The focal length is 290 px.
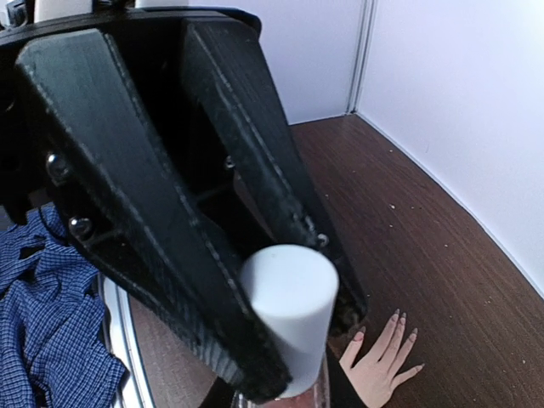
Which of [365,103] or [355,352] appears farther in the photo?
[365,103]

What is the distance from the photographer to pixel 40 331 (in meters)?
0.298

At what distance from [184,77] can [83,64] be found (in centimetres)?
2.8

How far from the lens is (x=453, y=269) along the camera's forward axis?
46.3 centimetres

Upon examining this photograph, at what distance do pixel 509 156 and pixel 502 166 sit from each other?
2.7 cm

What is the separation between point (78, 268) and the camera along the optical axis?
39.6 cm

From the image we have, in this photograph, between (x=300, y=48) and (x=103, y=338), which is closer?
(x=103, y=338)

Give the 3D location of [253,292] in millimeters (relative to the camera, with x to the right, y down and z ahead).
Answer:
(-3, 13, 41)

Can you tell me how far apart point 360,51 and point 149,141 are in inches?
34.75

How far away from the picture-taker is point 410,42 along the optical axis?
60.5cm

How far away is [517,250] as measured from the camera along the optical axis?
0.477 m

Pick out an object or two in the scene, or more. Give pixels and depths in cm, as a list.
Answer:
- nails [403, 318]: 37.1 cm
- white cap [289, 306]: 4.0 cm

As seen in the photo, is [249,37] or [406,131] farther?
[406,131]

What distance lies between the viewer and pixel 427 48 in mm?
567

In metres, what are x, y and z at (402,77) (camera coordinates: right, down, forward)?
(0.337, -0.331, 0.671)

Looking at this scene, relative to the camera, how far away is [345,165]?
2.162 feet

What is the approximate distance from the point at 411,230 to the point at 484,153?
25.5cm

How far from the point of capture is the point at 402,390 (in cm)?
31.8
